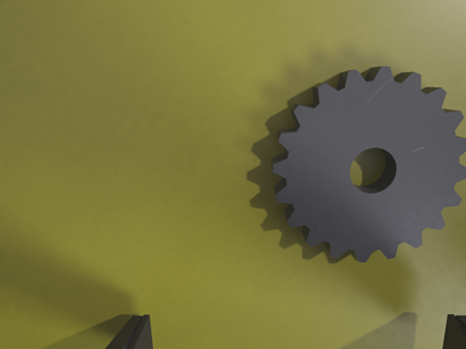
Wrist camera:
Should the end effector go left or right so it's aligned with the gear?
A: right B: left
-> A
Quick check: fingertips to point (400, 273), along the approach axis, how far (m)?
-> 0.009 m
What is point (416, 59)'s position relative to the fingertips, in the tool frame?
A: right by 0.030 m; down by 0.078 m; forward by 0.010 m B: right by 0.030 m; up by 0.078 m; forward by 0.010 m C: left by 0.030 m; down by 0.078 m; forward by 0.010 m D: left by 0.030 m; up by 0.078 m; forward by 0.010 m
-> B
